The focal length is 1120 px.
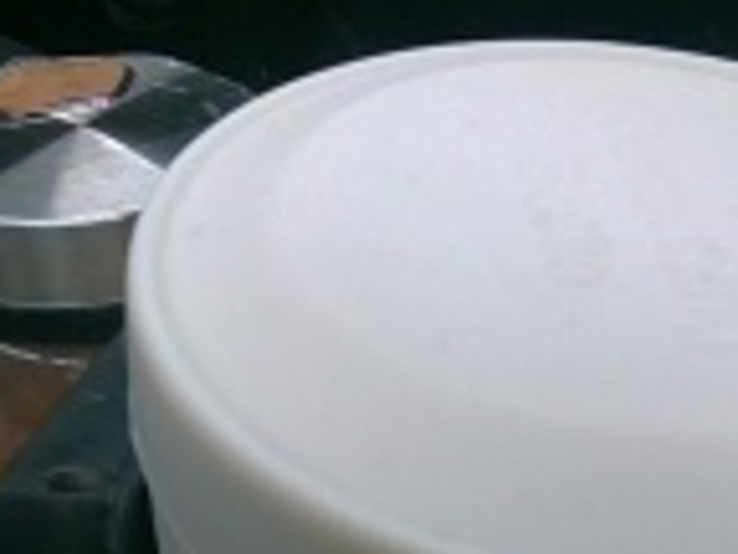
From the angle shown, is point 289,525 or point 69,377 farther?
point 69,377

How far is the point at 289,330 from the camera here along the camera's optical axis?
6.2 centimetres

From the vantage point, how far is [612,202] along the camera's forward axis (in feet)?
0.238

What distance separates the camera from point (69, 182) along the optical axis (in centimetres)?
15.9

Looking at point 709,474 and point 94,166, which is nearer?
point 709,474

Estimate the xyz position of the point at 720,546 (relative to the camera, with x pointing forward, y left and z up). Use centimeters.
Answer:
(5.0, -1.6, -1.3)

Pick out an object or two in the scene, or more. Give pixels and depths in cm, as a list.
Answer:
- white-lidded jar (643, 459): 5.5 cm
- orange jar (33, 202): 15.6 cm

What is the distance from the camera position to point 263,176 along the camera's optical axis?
0.074 m

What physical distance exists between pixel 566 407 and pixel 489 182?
2.1cm

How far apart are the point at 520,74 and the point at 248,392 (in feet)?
0.129

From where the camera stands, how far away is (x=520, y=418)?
0.057 meters

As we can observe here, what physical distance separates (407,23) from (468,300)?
1692mm

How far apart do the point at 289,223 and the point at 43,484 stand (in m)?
0.024

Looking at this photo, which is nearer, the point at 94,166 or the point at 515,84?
the point at 515,84

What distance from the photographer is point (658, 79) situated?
8.6 centimetres

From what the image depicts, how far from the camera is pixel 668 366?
60mm

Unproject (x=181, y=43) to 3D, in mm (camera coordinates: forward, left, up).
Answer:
(1692, 273, 346)

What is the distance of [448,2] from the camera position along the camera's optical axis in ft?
5.497
